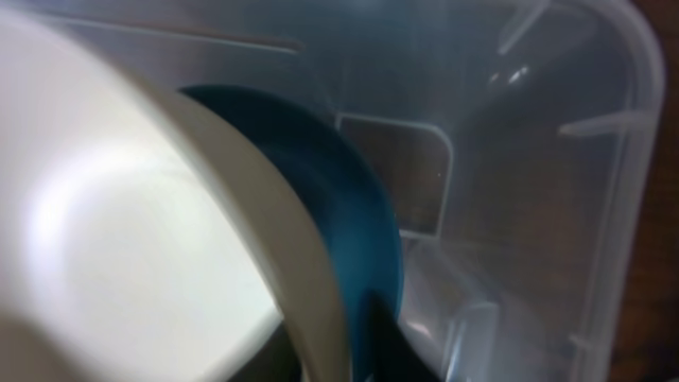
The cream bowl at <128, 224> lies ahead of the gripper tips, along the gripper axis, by four centimetres.
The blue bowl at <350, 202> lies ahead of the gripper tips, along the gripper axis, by six centimetres.
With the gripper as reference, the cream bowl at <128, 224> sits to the left.
